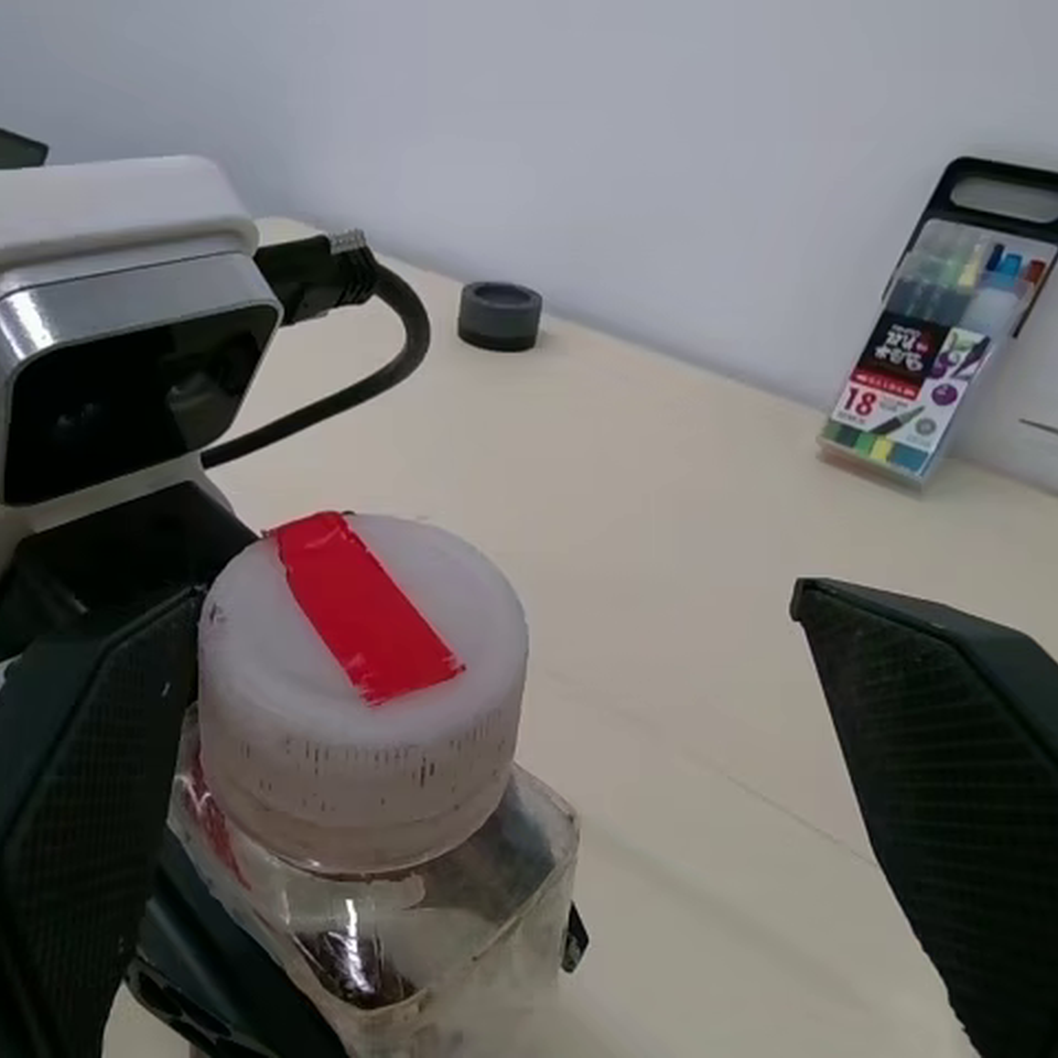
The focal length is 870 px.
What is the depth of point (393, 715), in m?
0.090
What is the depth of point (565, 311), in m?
0.738
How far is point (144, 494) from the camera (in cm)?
15.5
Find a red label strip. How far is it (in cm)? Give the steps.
Location: (371, 627)
Edge pixels: (321, 636), (392, 583)
Size in the image = √((392 − 321)² + (636 − 583)²) = 89 px
Actual size ≈ 1.1 cm
Distance from the camera = focal length × actual size ÷ size in the image = 870 × 1.1 ÷ 89 = 10.8 cm
